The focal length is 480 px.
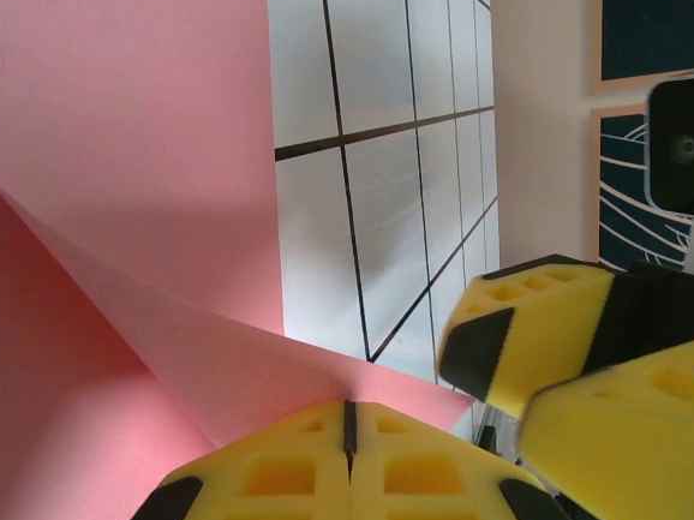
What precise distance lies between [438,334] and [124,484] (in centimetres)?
25.1

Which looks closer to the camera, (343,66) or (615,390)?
(615,390)

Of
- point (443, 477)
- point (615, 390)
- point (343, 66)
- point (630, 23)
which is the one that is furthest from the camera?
point (630, 23)

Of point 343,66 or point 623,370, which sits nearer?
point 623,370

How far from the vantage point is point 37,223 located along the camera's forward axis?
0.083 m

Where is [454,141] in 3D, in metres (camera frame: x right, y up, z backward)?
(0.081, 0.090, -0.359)

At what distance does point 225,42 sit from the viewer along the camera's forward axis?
126 mm

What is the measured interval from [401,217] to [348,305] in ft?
0.249

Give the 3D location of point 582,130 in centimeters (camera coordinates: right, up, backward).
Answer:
(27.9, 15.4, -55.9)

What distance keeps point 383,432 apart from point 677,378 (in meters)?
0.065

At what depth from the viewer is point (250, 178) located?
0.137 m

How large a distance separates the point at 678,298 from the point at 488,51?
1.362 feet

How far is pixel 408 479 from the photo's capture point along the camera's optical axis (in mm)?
73

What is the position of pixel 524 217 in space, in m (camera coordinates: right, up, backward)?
(0.227, 0.054, -0.610)

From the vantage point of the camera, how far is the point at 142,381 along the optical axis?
10.4cm

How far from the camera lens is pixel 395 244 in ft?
0.811

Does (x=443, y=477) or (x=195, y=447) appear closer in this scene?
(x=443, y=477)

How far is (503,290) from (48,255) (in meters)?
0.120

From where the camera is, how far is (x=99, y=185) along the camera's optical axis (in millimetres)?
93

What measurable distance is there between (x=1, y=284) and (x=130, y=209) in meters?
0.029

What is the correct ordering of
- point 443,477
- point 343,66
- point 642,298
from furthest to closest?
point 343,66 > point 642,298 > point 443,477

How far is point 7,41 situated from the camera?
7.7 centimetres

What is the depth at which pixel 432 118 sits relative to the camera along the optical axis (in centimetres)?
30.7
